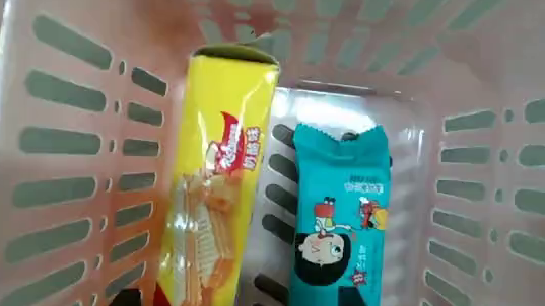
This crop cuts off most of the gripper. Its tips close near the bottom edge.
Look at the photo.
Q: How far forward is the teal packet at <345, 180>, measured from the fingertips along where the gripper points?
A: roughly 5.1 centimeters
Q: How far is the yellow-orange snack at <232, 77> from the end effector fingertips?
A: roughly 8.5 centimeters
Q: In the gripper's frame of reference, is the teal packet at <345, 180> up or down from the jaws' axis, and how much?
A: 3.7 centimeters up
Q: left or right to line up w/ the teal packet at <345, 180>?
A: right
